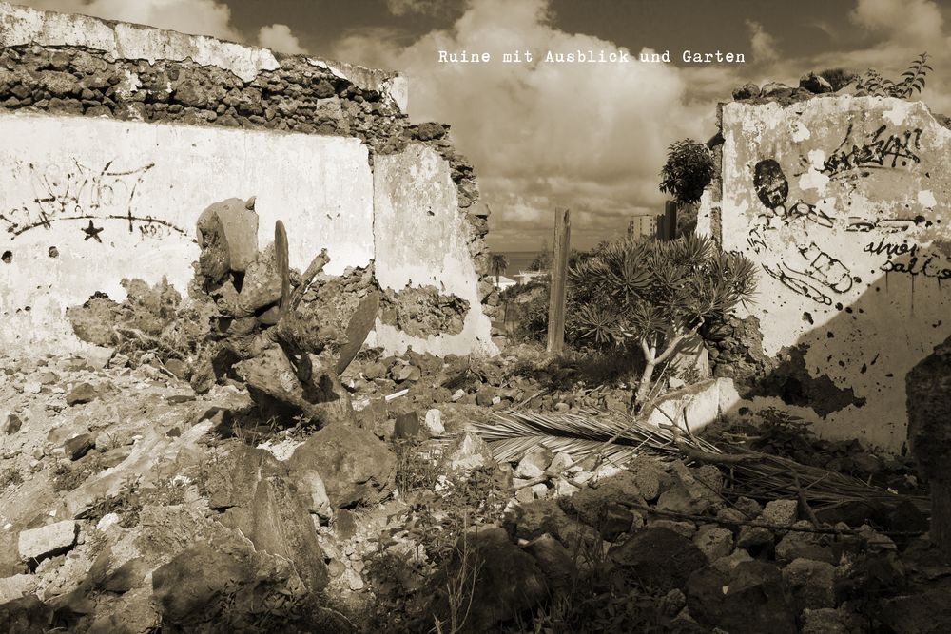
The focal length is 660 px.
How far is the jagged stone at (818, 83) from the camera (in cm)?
597.3
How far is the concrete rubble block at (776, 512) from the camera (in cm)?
363.7
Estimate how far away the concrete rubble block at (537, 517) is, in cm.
367.2
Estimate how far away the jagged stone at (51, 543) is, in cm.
375.6
